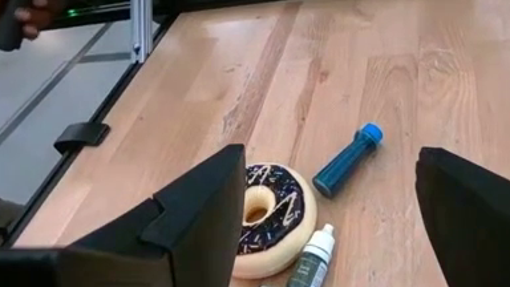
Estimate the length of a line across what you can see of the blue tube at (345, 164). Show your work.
Actual span ≈ 6.7 cm
Opposite edges: (319, 192), (379, 128)
Span in the image = √((379 − 319)² + (192 − 128)²) = 88 px
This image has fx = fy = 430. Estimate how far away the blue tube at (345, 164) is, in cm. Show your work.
Distance from the camera = focal length × actual span ÷ span in the image = 430 × 6.7 ÷ 88 = 32.7 cm
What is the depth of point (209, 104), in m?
0.430
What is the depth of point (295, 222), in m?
0.268
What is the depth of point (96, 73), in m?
2.222
